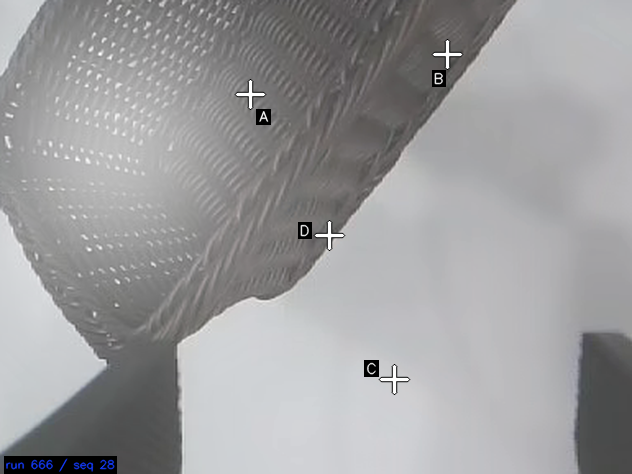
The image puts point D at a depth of 37 cm.
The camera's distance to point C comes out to 36 cm.
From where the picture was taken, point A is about 43 cm away.
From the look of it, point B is 33 cm from the camera.
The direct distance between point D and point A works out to 10 cm.
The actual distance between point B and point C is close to 14 cm.
